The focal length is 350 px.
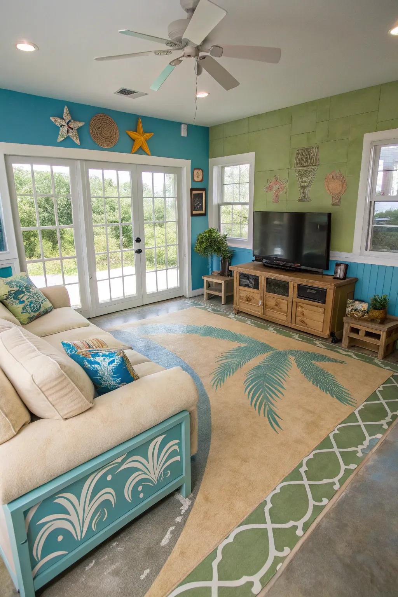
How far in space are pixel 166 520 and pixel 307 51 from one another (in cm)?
339

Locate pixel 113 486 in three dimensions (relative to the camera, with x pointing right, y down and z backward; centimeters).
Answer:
(-38, 84, -155)

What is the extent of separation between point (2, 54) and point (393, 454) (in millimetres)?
4100

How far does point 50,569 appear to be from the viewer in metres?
1.41

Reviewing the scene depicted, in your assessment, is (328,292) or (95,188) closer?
(328,292)

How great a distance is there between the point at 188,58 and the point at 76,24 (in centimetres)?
93

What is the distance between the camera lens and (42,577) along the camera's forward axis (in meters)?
1.39

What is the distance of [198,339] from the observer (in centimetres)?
407

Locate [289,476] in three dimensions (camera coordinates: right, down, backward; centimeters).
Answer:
(54, 105, -204)

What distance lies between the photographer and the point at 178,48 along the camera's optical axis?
2301 millimetres

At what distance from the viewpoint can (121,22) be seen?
2.29 m

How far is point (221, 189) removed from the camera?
18.9 feet

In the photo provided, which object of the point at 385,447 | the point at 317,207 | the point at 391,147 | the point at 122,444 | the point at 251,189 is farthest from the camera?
the point at 251,189

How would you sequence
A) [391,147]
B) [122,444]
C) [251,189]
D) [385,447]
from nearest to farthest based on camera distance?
1. [122,444]
2. [385,447]
3. [391,147]
4. [251,189]

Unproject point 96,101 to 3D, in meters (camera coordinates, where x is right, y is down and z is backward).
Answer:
(-1.21, -2.33, -4.08)

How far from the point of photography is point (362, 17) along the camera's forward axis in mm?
2229

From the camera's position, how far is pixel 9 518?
1.23 metres

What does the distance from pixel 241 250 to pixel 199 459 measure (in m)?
3.83

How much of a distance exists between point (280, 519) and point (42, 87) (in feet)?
14.0

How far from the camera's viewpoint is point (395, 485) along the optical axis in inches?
78.0

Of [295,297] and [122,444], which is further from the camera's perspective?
[295,297]

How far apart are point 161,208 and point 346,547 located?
15.4 feet

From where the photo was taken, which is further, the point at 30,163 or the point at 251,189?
the point at 251,189
